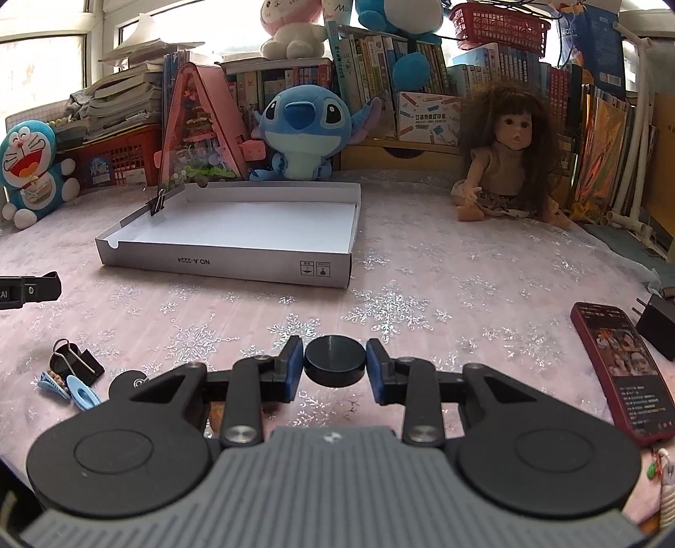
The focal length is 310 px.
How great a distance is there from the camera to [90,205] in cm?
50.4

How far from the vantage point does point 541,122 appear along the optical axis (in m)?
0.379

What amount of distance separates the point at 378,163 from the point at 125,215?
1.530ft

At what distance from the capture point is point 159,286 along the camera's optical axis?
276 mm

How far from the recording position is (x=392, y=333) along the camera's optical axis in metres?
0.235

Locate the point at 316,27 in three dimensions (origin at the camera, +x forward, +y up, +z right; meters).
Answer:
(0.511, 0.501, -0.037)

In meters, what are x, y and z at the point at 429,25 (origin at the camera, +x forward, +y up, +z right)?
(0.489, 0.510, 0.199)

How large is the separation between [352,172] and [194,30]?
599 millimetres

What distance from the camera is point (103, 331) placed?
218mm

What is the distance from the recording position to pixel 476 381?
0.078m

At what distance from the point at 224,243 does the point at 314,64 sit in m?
0.392

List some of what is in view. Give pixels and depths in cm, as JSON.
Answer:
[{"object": "black disc", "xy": [126, 381], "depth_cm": 16.9}]

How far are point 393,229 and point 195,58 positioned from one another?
0.541 m

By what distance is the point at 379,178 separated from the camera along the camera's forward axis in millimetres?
546

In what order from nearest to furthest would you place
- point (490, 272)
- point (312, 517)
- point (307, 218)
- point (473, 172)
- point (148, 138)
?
1. point (312, 517)
2. point (490, 272)
3. point (307, 218)
4. point (473, 172)
5. point (148, 138)

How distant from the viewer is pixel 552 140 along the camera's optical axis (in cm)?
38.5

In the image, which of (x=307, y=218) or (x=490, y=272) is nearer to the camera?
(x=490, y=272)

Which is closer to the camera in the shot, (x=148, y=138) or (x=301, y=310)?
(x=301, y=310)
